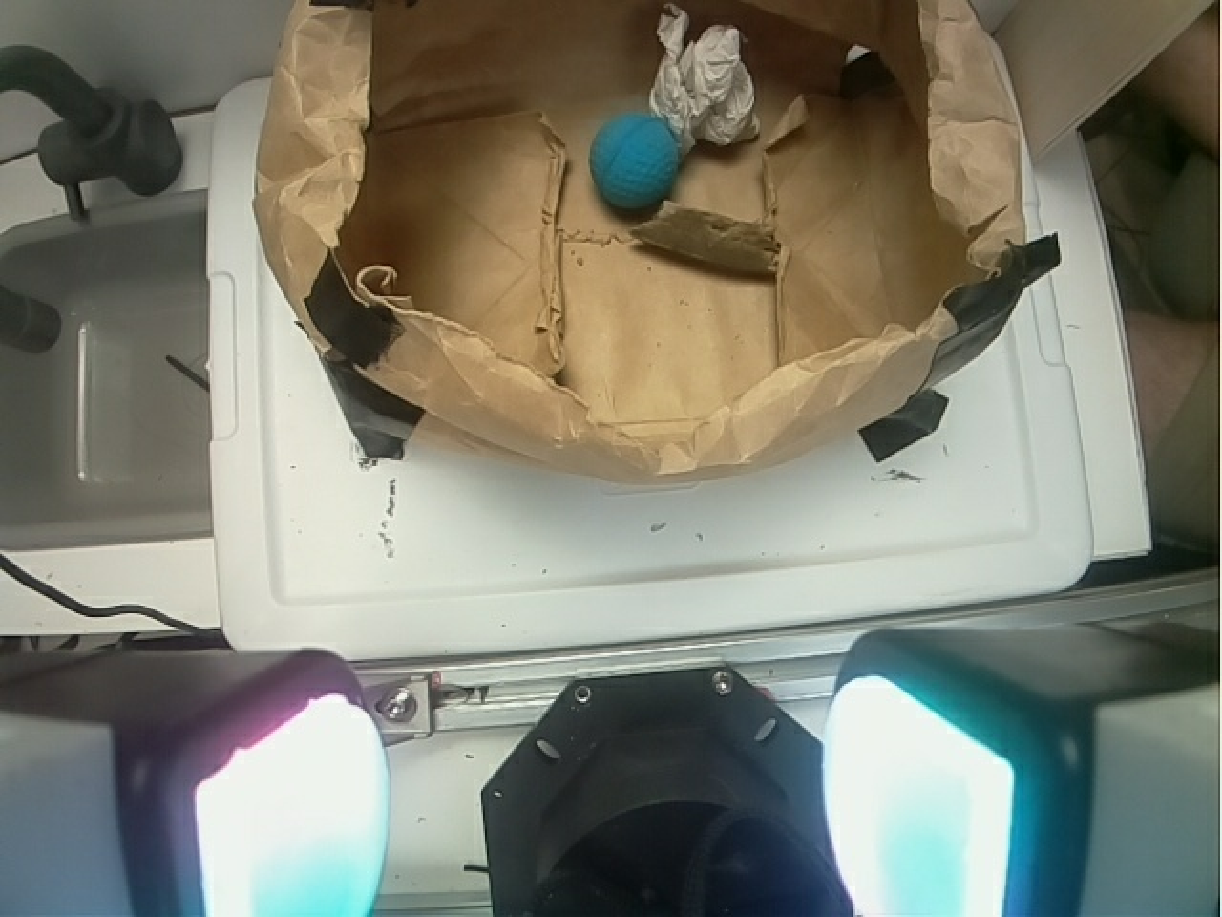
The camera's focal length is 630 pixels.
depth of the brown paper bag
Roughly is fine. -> about 12 inches
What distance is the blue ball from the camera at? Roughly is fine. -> about 10 inches
